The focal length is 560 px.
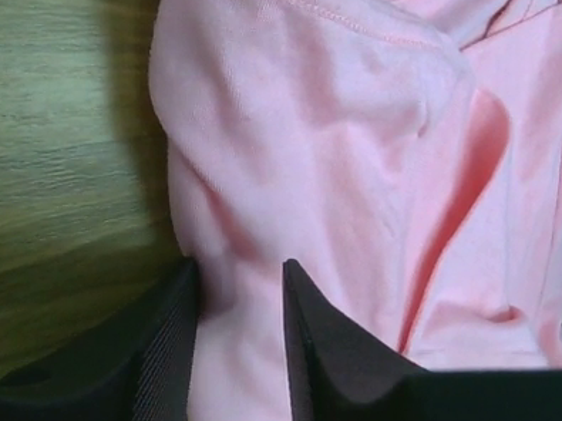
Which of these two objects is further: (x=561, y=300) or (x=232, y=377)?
(x=561, y=300)

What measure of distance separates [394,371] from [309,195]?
0.276ft

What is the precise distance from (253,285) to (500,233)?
5.21 inches

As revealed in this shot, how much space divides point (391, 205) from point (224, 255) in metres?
0.06

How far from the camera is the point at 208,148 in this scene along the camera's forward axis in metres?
0.13

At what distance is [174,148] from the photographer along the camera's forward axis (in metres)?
0.14

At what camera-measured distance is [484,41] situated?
0.22m

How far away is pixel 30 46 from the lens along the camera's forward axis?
11.6cm

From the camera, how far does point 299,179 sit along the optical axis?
15.2 cm

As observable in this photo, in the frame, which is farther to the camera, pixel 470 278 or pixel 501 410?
pixel 470 278

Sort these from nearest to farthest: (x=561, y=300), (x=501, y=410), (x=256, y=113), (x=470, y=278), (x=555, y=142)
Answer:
(x=501, y=410), (x=256, y=113), (x=470, y=278), (x=555, y=142), (x=561, y=300)

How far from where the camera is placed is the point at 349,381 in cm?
6.9

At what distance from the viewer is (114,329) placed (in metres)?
0.09

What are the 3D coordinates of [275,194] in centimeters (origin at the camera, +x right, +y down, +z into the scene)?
(-0.2, -0.4, 14.8)

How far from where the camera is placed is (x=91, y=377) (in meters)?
0.07

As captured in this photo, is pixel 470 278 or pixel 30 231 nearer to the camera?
pixel 30 231

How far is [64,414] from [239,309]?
10.6 cm

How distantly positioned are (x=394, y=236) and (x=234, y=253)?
0.06 meters

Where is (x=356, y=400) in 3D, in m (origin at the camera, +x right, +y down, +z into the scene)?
(0.005, 0.014, 0.040)

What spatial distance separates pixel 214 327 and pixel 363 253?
5.4cm

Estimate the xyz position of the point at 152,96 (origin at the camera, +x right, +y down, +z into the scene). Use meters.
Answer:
(-0.030, -0.027, 0.129)

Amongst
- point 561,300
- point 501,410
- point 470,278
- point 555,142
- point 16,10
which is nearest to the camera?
point 501,410

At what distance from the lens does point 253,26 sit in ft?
0.41
